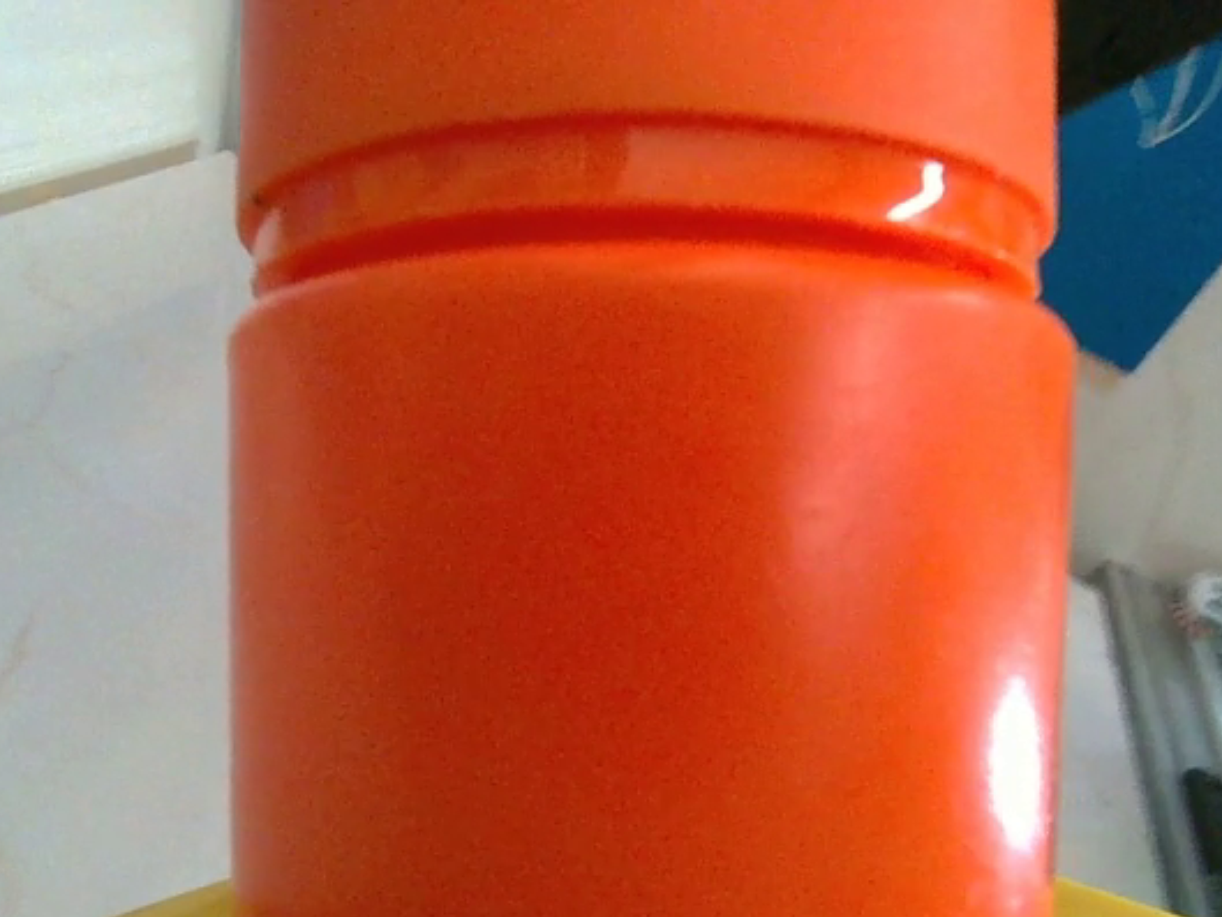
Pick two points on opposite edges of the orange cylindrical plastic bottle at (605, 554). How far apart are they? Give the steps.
True size ≈ 5.3 cm
Edges: (234, 554), (1063, 554)
Size in pixels = 1063 - 234 = 829 px
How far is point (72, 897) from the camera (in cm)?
26.6
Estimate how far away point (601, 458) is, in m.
0.047
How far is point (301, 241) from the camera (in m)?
0.056
